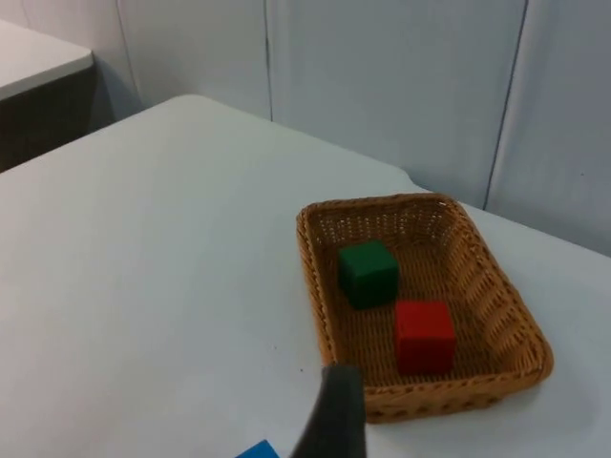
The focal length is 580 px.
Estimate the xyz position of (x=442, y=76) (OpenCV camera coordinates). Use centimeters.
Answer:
(17.7, -21.8, 75.3)

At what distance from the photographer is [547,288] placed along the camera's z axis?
2.153 ft

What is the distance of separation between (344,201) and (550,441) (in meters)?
0.332

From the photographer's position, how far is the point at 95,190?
845mm

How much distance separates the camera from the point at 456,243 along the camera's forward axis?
2.147ft

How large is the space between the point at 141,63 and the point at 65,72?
0.189 metres

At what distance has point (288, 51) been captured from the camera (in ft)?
2.953

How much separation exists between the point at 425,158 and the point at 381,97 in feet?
0.352

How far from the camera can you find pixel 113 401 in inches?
21.69

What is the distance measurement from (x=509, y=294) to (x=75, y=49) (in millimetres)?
1114

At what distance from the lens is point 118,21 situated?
114.8cm

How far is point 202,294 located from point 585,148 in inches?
18.62

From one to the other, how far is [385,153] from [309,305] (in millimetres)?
332

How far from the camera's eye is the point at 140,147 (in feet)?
3.093

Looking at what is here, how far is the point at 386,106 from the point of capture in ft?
2.733

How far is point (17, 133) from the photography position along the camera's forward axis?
126.8 centimetres

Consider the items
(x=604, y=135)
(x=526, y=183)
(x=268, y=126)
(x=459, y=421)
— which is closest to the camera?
(x=459, y=421)

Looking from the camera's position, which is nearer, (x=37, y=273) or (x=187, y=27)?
(x=37, y=273)

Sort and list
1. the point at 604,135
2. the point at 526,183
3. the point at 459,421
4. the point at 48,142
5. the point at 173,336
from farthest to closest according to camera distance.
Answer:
1. the point at 48,142
2. the point at 526,183
3. the point at 604,135
4. the point at 173,336
5. the point at 459,421

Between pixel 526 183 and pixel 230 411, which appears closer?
pixel 230 411

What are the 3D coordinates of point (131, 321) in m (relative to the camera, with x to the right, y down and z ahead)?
(-0.188, 0.082, 0.633)

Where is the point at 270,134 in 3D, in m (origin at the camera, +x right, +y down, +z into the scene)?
(-0.057, -0.187, 0.971)

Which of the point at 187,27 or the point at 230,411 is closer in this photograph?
the point at 230,411
